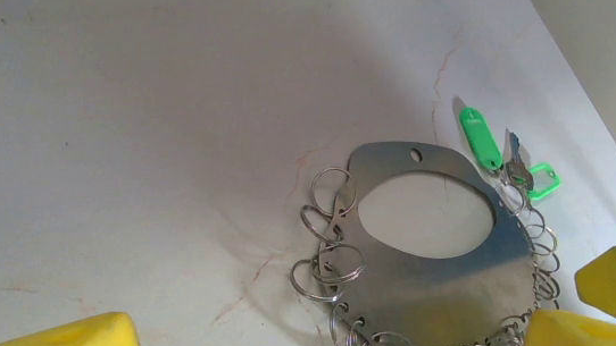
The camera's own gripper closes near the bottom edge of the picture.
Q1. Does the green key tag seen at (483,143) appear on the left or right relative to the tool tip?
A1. Right.

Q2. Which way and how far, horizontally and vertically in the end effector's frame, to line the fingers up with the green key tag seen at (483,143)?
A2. Right: 10.6 centimeters / down: 4.5 centimeters.

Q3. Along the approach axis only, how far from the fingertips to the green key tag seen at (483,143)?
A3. ~21.4 centimeters.

